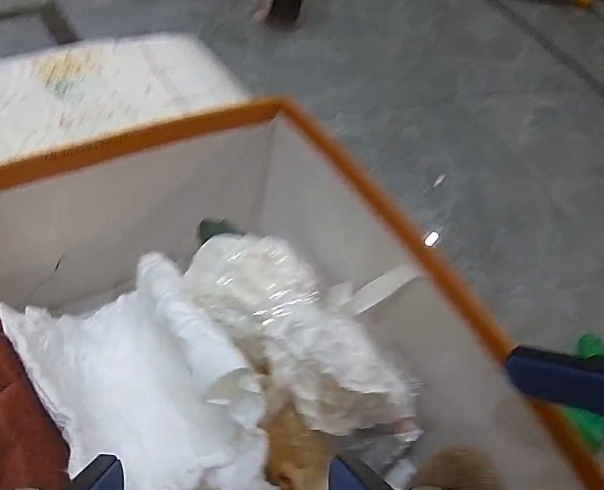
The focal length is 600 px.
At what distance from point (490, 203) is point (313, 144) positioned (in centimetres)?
95.9

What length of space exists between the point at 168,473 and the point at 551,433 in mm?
146

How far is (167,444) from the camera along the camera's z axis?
0.20 meters

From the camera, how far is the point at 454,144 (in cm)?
127.4

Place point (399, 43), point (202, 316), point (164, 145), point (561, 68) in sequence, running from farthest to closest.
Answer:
point (561, 68) > point (399, 43) > point (164, 145) > point (202, 316)

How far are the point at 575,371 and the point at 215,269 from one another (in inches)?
5.56

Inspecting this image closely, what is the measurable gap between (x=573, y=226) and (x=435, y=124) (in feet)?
1.23

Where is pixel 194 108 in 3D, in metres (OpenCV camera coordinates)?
(-0.081, -0.108, 0.455)

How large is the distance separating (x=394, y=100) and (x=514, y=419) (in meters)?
1.19

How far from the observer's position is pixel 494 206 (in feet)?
3.83

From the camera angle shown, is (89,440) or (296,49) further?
(296,49)

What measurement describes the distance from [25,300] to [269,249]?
12.8 centimetres

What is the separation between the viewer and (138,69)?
47.4 centimetres

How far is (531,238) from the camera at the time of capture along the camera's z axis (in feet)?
3.73

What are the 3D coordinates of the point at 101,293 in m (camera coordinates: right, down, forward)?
(-0.107, 0.025, 0.307)

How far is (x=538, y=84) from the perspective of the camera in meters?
1.65

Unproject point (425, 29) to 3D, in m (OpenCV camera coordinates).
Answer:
(0.373, -0.639, 1.665)

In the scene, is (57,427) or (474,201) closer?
(57,427)

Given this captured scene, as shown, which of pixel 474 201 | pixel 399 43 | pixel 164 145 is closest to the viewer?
pixel 164 145

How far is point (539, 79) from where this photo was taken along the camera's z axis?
1676 millimetres

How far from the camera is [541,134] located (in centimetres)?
144.0

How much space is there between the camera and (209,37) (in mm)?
1338

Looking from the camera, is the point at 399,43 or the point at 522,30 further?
the point at 522,30
